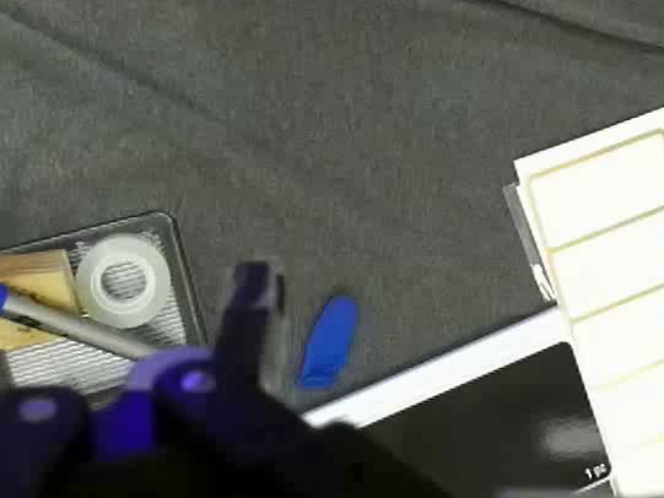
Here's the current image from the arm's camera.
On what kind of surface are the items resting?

A dark gray fabric surface.

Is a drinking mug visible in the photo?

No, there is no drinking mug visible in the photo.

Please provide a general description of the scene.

Several items lie on a gray cloth, with a blurry dark and purple gripper reaching in from the lower left. A tray at the left holds a translucent ring-shaped roll, a yellowish item and a gray and blue pen-like object, while a small blue object lies near the center. At the right are white sheets divided into rectangular sections, next to a black panel with a white border.

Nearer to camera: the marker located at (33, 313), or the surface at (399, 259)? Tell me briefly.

The marker located at (33, 313) is closest.

